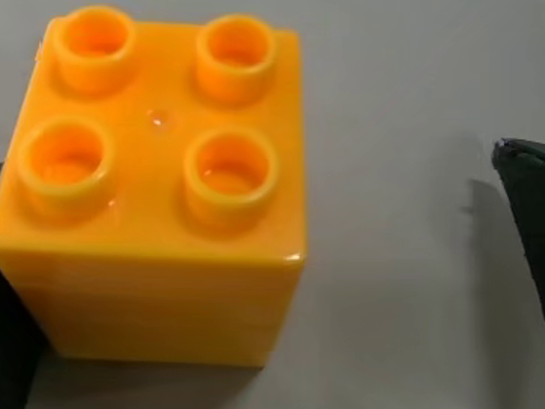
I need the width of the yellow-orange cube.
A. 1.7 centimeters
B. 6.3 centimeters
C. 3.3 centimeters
C

